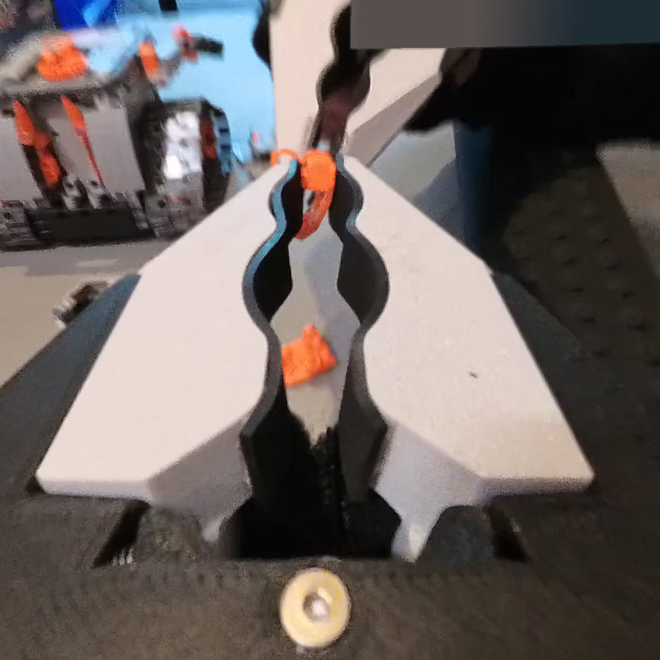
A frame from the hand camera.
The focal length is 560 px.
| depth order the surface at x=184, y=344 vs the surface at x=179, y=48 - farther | The surface at x=179, y=48 |
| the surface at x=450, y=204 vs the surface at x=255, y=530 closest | The surface at x=255, y=530 |
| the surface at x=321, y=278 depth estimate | 33.9 centimeters |
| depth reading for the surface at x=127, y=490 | 6.7 centimeters |
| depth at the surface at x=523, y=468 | 6.9 centimeters |
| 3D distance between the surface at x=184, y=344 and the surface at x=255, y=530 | 16.1 centimeters |
